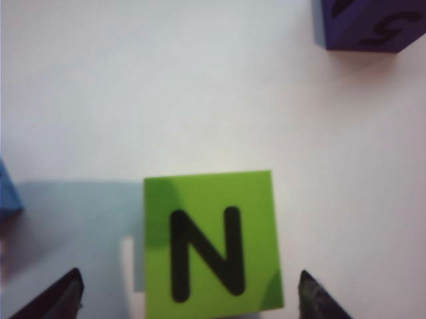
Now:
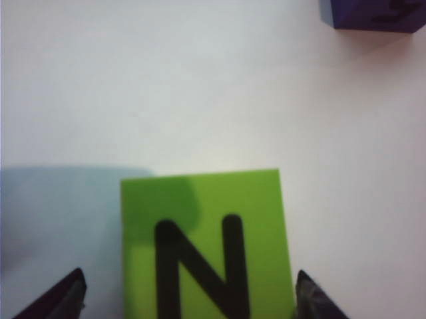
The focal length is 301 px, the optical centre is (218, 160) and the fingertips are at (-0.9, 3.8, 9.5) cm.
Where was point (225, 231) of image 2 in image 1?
[226, 220]
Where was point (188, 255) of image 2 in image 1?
[196, 238]
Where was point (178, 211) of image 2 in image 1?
[188, 203]
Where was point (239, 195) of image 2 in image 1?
[238, 191]
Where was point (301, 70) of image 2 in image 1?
[296, 86]
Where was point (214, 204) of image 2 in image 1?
[217, 198]
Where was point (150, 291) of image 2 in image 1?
[165, 267]
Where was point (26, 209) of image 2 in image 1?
[56, 210]
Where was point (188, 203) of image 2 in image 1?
[196, 197]
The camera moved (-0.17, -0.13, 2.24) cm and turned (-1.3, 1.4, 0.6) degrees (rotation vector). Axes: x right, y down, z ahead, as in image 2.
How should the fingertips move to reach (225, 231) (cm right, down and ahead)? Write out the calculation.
In image 1: (226, 220)
Lens distortion: small
With the camera's turn undone = (226, 220) rotated by (1.3, -1.4, -0.6) degrees = (219, 213)
Disparity in y = 213 - 231 = -18 px
Pixels from centre = 213 - 160 = 53 px
Depth = (focal length * move down - pixels from centre * move ahead) / disparity = (301 * (-0.13) - 53 * 2.24) / (-18) = (-39.13 - 118.72) / (-18) = -157.85 / (-18) = 8.8 cm
Right of the camera = (x - centre x) * depth / focal length = (225 - 218) * 8.8 / 301 = 0.2 cm
Down from the camera = (y - centre y) * depth / focal length = (231 - 160) * 8.8 / 301 = 2.1 cm
From the fingertips = (right, down, depth) - fingertips = (0.2, 2.1, 8.8) - (-0.9, 3.8, 9.5) = (1.1, -1.7, -0.7) cm
Would the fingertips close on that exact spot? no
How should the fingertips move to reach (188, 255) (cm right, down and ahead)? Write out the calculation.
In image 1: (196, 238)
Lens distortion: small
With the camera's turn undone = (196, 238) rotated by (1.3, -1.4, -0.6) degrees = (190, 231)
Disparity in y = 231 - 255 = -24 px
Pixels from centre = 231 - 160 = 71 px
Depth = (focal length * move down - pixels from centre * move ahead) / disparity = (301 * (-0.13) - 71 * 2.24) / (-24) = (-39.13 - 159.04) / (-24) = -198.17 / (-24) = 8.3 cm
Right of the camera = (x - centre x) * depth / focal length = (188 - 218) * 8.3 / 301 = -0.8 cm
Down from the camera = (y - centre y) * depth / focal length = (255 - 160) * 8.3 / 301 = 2.6 cm
From the fingertips = (right, down, depth) - fingertips = (-0.8, 2.6, 8.3) - (-0.9, 3.8, 9.5) = (0.1, -1.2, -1.2) cm
Would the fingertips close on that exact spot? maybe
